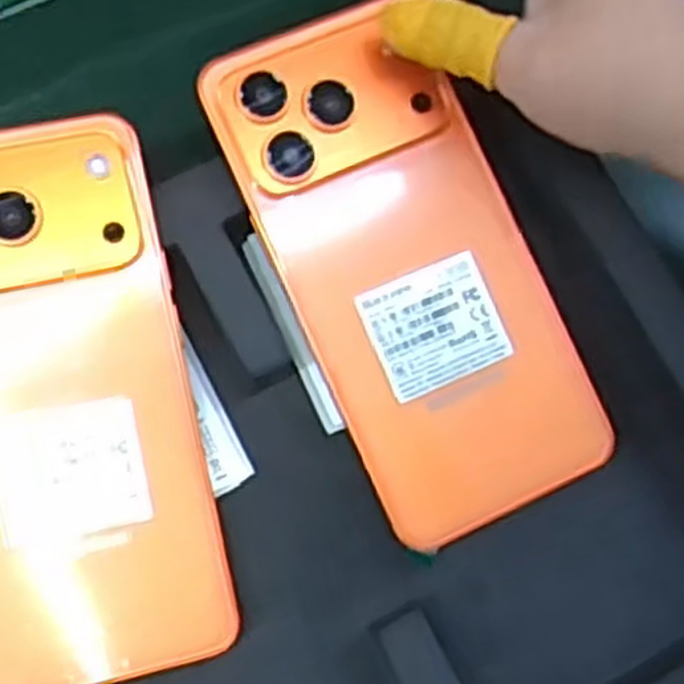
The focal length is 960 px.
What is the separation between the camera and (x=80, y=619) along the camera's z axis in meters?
0.275

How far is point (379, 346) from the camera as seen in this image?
296 mm

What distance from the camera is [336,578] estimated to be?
11.57 inches

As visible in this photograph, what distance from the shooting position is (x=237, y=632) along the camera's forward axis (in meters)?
0.281

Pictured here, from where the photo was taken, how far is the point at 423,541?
29.2 centimetres

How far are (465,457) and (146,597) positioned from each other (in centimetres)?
10.4

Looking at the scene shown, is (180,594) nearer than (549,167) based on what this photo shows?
Yes

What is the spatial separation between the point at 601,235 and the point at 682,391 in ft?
0.178

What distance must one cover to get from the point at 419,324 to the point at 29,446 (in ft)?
0.399

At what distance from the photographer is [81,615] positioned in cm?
27.6

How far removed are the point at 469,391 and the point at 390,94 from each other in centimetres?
9.7

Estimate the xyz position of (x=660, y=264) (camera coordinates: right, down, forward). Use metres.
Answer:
(0.100, -0.024, 0.305)

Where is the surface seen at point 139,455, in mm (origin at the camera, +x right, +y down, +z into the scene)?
(-59, 33, 281)

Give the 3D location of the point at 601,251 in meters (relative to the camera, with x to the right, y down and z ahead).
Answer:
(0.082, -0.029, 0.305)

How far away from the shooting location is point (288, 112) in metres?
0.295

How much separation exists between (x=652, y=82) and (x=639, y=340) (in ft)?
0.261

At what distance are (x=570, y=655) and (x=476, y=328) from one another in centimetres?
10.3

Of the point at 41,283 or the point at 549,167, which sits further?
the point at 549,167

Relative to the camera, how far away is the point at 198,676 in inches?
11.03

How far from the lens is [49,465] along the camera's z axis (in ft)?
0.912

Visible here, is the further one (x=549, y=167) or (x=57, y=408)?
(x=549, y=167)
